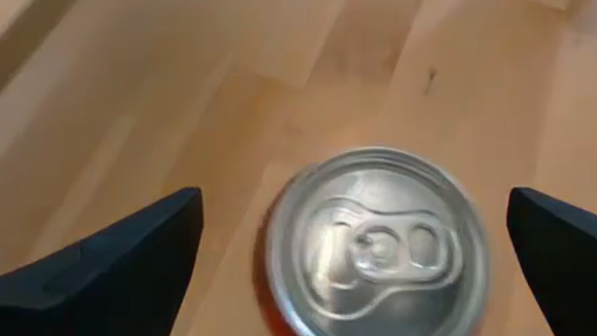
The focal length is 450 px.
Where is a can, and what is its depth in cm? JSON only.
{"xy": [376, 255], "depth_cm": 22.9}
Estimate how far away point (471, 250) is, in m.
0.230
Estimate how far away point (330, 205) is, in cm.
23.9
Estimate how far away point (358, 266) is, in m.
0.226
